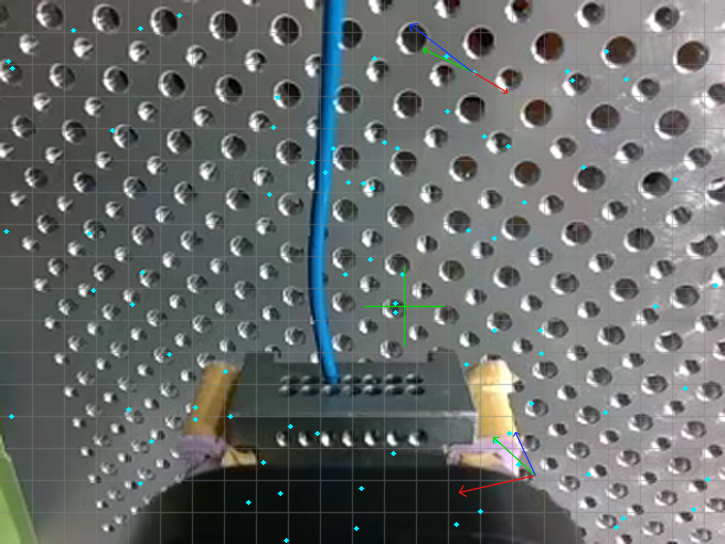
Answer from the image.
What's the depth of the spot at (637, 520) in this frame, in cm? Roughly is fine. ~30 cm
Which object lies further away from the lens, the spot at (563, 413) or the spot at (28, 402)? the spot at (28, 402)
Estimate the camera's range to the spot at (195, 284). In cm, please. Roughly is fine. ~28 cm
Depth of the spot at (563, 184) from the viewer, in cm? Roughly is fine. ~23 cm
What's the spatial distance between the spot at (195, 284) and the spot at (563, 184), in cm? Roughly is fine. ~15 cm
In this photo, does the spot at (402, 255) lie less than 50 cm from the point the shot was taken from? yes
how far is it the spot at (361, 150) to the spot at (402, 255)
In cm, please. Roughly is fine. ~4 cm
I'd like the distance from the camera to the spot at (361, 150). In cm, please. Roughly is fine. ~23 cm
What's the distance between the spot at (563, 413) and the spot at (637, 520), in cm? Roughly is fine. ~7 cm
